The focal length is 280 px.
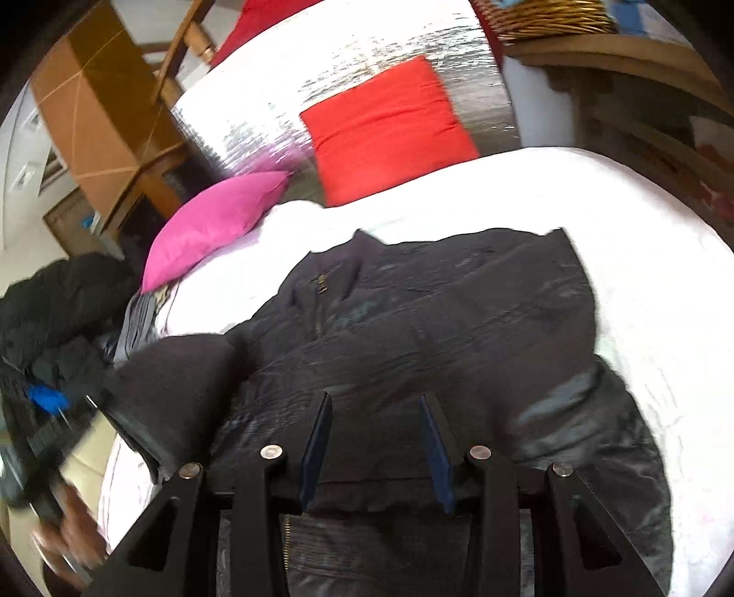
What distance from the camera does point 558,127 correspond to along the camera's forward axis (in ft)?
1.927

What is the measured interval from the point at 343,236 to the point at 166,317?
0.519 metres

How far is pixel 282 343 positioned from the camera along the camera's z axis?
32.7 centimetres

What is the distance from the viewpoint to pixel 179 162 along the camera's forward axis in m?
0.724

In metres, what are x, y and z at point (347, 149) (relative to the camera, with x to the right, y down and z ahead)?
(-0.053, -0.429, 0.628)

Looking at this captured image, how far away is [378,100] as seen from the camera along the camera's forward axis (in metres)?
0.592

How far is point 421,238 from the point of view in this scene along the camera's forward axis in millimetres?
375

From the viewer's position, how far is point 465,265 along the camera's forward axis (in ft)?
0.910

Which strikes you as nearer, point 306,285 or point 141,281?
point 306,285

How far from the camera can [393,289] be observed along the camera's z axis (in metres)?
0.305

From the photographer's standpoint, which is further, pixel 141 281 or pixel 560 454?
pixel 141 281

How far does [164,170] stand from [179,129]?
15.9 centimetres

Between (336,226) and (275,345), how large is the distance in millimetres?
287

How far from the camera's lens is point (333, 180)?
2.119 feet

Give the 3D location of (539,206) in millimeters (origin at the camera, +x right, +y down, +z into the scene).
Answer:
(233, -151, 312)

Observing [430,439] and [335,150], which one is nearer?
[430,439]

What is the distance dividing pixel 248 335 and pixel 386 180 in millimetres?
457

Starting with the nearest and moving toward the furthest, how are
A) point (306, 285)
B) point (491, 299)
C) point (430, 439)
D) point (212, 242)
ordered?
point (430, 439) → point (491, 299) → point (306, 285) → point (212, 242)

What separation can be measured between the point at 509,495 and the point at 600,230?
33.4cm

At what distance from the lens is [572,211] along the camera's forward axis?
0.910 ft

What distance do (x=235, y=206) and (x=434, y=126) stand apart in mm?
512

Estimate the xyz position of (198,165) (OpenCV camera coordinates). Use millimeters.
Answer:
(-609, -541, 765)

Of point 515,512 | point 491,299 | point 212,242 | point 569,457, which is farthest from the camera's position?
point 212,242
